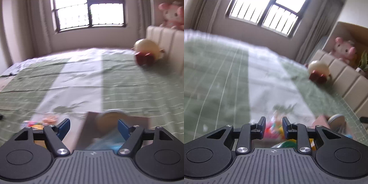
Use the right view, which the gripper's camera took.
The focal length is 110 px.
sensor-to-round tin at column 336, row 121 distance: 351 millimeters
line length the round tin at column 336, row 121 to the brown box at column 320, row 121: 74 millimeters
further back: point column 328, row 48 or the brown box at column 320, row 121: point column 328, row 48
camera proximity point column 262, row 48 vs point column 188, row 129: point column 188, row 129
